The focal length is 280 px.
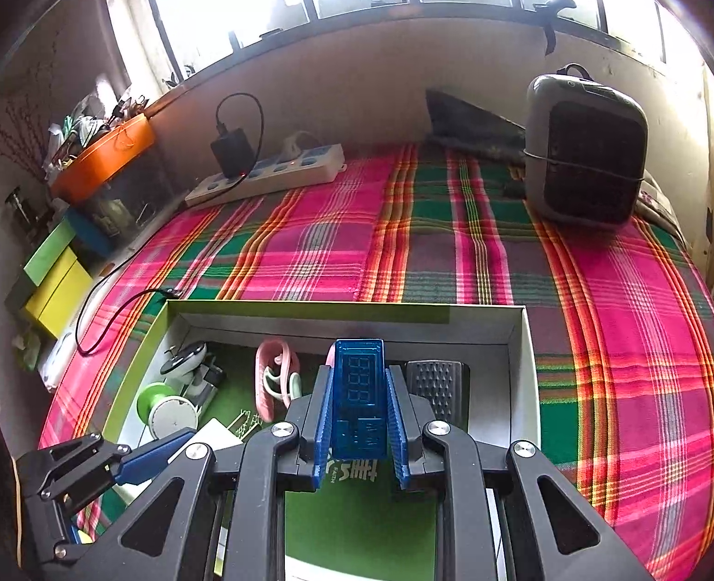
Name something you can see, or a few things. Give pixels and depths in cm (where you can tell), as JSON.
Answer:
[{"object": "black ribbed block", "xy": [437, 384], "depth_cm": 11.7}, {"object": "blue translucent USB meter", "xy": [361, 395], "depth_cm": 11.4}, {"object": "grey heater", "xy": [584, 151]}]

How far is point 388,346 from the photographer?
6.16 inches

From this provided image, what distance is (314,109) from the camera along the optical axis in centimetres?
36.0

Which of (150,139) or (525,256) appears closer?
(525,256)

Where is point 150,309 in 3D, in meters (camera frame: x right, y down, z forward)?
(-0.222, 0.018, 0.246)

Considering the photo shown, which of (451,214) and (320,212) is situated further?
(320,212)

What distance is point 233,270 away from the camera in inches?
9.91

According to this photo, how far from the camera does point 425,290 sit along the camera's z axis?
188 mm

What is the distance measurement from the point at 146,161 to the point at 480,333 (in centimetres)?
63.4

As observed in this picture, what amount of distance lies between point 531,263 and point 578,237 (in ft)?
0.223

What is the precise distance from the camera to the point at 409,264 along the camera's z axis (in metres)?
0.207

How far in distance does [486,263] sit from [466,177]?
0.466ft

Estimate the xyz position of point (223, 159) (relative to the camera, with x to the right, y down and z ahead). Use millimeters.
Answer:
(-192, -191, 348)

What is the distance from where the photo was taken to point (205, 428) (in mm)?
126

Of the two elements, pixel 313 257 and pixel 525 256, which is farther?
pixel 313 257

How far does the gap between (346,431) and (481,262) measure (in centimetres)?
15.0

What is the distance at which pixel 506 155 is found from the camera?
0.286 meters

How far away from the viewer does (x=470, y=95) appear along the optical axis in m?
0.293
